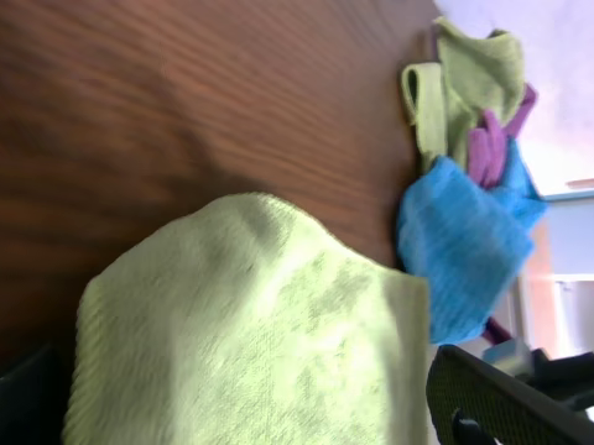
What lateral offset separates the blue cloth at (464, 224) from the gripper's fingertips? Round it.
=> Should be 20 cm right.
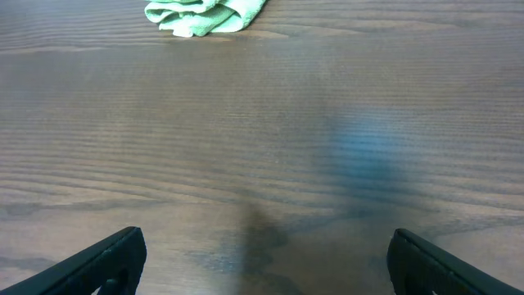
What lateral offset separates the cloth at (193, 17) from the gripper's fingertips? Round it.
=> Should be 7 cm left.
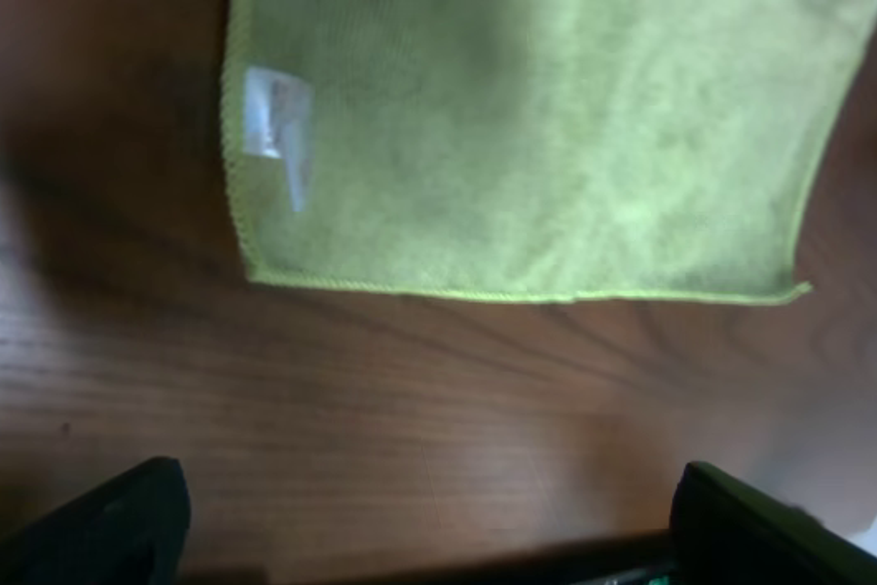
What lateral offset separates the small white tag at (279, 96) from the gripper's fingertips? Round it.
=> Should be 4 cm left.
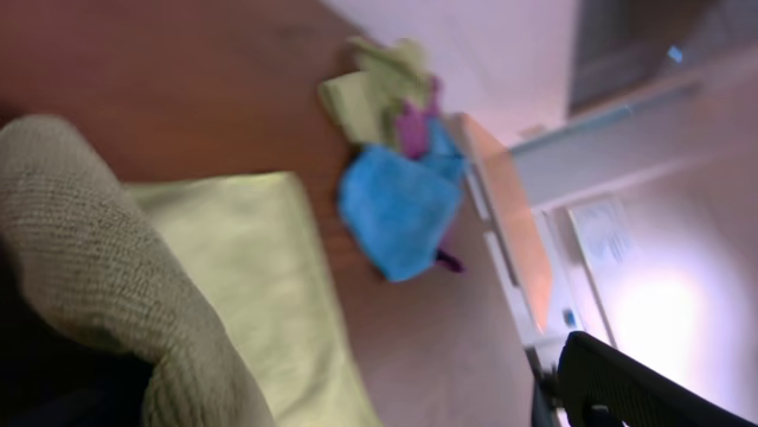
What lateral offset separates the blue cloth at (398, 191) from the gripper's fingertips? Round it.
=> Should be 2 cm right.
